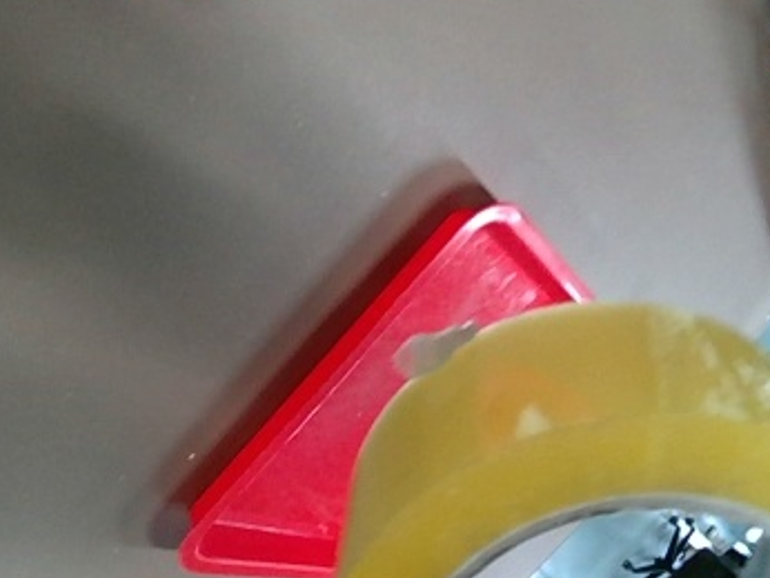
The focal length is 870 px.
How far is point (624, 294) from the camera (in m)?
0.83
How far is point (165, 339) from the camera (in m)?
0.50
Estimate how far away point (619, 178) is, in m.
0.70
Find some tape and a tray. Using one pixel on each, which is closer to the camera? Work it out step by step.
Tape: at (624, 436), depth ≈ 15.8 cm
Tray: at (334, 459), depth ≈ 65.8 cm
Comparison: 15.8 < 65.8
Closer: tape
